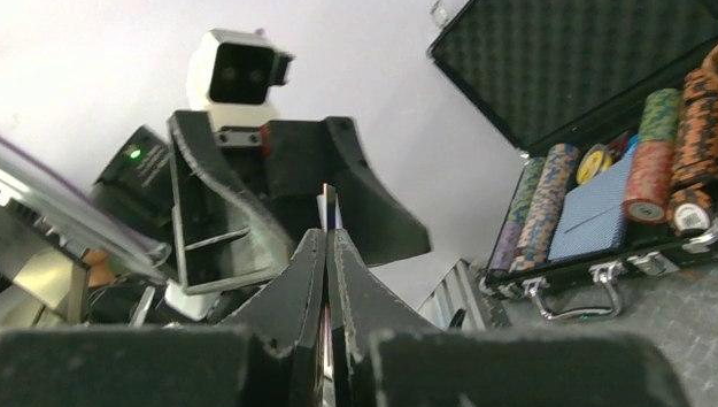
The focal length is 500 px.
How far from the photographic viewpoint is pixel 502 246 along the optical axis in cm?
60.8

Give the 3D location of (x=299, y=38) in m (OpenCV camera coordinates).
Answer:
(-0.086, -0.237, 0.699)

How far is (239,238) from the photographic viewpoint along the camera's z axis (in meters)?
0.238

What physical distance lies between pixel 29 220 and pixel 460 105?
0.702 metres

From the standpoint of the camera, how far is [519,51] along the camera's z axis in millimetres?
615

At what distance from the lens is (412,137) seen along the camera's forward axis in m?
0.747

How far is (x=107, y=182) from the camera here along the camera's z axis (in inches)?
12.63

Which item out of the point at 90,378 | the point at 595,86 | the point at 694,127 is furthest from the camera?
the point at 595,86

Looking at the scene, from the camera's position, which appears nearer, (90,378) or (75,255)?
(90,378)

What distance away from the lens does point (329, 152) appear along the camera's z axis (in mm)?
319

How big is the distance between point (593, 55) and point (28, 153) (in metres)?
0.825

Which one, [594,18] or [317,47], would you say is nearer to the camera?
[594,18]

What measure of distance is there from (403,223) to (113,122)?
64.5 centimetres

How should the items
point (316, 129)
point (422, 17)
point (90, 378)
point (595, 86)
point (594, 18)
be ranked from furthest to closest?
point (422, 17) > point (595, 86) > point (594, 18) > point (316, 129) > point (90, 378)

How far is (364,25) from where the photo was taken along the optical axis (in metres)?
0.692

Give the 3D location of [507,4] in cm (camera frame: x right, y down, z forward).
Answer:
(17.4, -23.5, 58.2)

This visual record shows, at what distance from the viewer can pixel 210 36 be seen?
29.6cm

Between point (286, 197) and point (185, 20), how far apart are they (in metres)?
0.510

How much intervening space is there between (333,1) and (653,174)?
1.492 feet

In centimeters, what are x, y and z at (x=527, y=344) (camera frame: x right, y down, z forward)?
(1.1, 0.9, 3.5)

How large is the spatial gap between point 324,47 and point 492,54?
0.232m

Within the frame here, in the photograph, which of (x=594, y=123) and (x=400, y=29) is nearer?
(x=594, y=123)

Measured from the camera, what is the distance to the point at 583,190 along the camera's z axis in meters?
0.555
